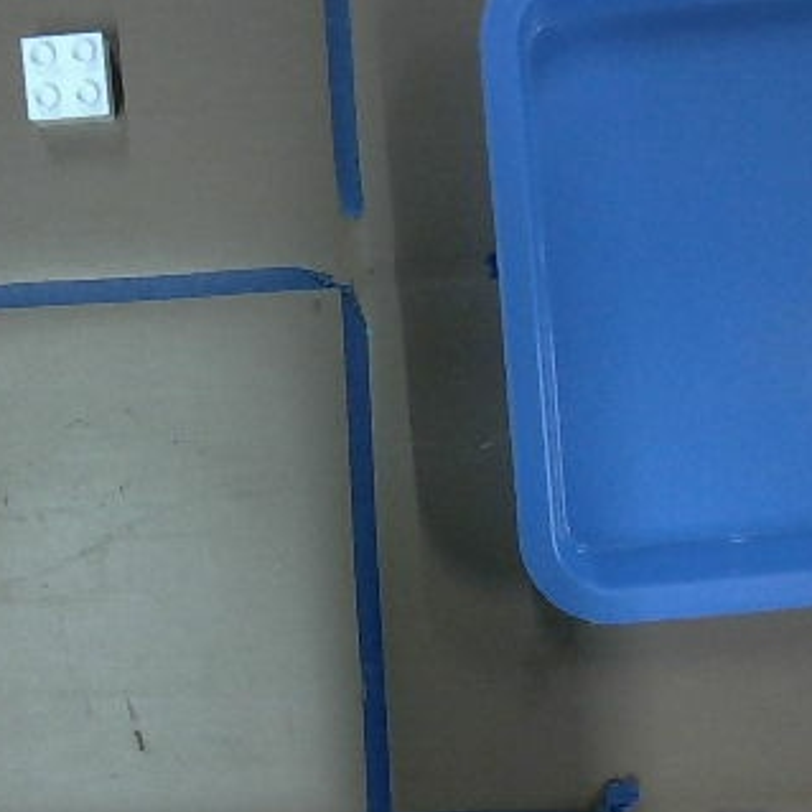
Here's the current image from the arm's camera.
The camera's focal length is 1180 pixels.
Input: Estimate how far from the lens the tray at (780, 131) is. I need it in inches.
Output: 18.8 inches.
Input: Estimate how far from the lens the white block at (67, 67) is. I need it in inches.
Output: 18.3 inches.
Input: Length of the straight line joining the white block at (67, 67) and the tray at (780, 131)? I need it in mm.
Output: 288 millimetres.
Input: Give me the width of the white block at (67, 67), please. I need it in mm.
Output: 33 millimetres.
